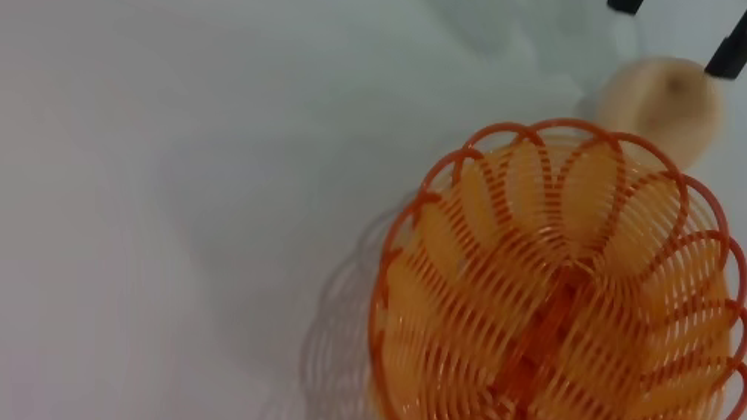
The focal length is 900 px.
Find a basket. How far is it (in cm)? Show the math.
Pixel: (555, 315)
Endpoints: (371, 308), (744, 308)
Size in the image = 744 - 371 = 373 px
Physical size ≈ 13.7 cm
Distance from the camera = focal length * physical size / size in the image = 900 * 13.7 / 373 = 33.1 cm
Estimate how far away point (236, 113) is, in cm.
39.1
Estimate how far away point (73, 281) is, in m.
0.320
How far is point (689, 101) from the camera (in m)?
0.464
